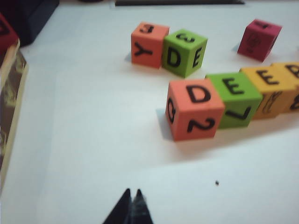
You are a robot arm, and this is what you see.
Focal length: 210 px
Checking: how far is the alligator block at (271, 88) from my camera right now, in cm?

25.1 cm, roughly.

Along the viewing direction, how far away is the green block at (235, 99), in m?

That's 0.235 m.

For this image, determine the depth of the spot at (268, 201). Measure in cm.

Maybe 20.5 cm.

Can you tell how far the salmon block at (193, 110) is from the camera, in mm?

219 mm from the camera.

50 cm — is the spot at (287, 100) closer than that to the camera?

Yes.

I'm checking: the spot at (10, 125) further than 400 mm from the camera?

No.

